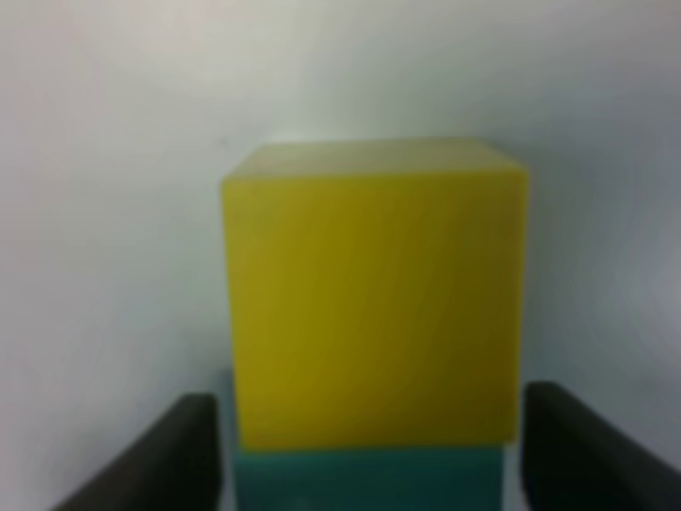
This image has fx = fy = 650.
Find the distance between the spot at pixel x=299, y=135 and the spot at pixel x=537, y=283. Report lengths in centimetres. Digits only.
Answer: 5.5
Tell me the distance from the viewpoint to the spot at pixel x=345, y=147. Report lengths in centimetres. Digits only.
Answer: 11.1
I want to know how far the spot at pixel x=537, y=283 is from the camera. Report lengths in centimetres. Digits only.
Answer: 12.9
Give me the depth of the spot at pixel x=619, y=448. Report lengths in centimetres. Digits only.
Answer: 9.1
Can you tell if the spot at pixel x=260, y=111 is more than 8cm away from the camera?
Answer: yes
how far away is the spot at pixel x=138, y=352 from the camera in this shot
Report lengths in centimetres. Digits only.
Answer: 12.9
